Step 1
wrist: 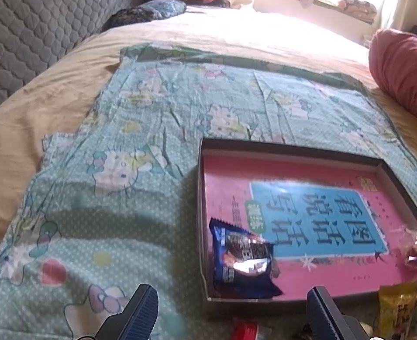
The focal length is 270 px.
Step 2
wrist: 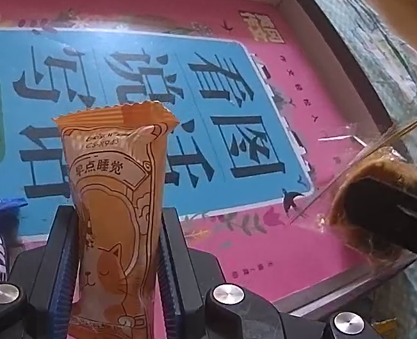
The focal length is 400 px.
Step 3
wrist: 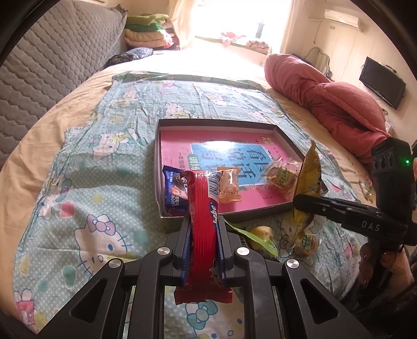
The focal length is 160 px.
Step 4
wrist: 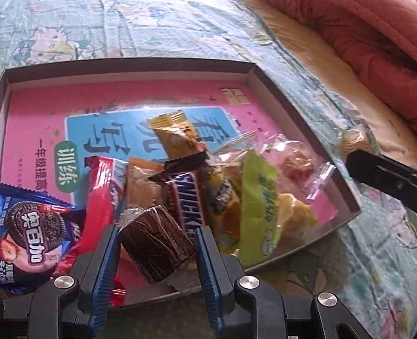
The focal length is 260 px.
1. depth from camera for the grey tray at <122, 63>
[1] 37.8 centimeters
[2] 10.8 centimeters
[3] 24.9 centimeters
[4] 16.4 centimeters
[3]
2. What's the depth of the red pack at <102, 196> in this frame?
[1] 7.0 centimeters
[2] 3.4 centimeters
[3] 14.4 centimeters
[3]
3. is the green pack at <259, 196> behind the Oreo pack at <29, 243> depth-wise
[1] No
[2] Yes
[2]
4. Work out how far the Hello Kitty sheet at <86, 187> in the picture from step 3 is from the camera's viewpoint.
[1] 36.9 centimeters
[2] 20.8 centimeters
[2]
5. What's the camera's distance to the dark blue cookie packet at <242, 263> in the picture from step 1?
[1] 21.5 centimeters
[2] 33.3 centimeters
[1]
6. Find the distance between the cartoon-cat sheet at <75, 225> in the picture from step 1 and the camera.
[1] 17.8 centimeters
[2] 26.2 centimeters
[2]
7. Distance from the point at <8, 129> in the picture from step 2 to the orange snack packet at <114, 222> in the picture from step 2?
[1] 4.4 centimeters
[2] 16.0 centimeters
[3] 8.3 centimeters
[3]
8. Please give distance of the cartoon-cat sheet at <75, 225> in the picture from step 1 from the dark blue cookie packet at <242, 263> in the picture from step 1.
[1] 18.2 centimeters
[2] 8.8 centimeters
[1]
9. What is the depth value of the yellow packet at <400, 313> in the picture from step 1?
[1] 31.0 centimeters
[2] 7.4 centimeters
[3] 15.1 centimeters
[3]
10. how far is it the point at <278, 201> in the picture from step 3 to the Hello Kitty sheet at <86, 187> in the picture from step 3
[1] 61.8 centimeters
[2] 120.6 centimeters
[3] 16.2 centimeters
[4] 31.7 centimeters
[4]
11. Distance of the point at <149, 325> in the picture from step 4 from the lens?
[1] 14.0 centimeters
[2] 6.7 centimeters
[1]
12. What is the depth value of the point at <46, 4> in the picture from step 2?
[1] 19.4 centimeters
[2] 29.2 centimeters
[1]
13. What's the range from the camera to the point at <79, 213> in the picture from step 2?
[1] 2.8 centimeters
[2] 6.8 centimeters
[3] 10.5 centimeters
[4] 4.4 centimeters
[3]
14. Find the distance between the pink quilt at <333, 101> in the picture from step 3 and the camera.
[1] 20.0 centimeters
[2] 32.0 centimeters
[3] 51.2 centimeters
[3]
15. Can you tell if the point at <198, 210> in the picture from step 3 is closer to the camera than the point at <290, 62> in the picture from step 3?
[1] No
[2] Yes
[2]
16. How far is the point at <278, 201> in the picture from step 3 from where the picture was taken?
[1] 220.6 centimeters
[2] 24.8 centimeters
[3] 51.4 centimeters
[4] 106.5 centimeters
[2]
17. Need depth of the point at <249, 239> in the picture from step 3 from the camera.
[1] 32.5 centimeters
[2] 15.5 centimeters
[2]
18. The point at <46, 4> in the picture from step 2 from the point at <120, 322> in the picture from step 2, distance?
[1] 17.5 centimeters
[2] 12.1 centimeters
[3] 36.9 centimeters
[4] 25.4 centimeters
[1]
